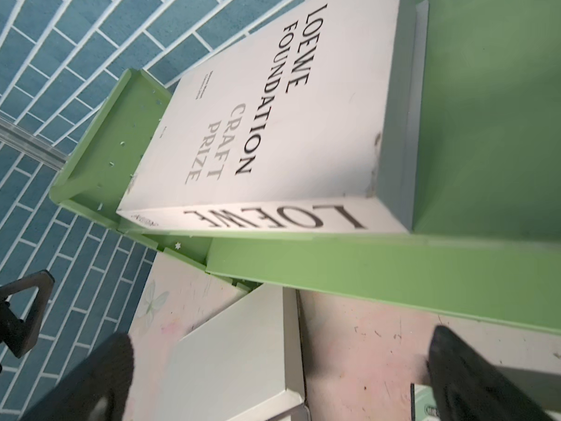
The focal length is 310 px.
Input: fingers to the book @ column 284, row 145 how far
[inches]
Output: Around 4.5in to the book @ column 284, row 145.
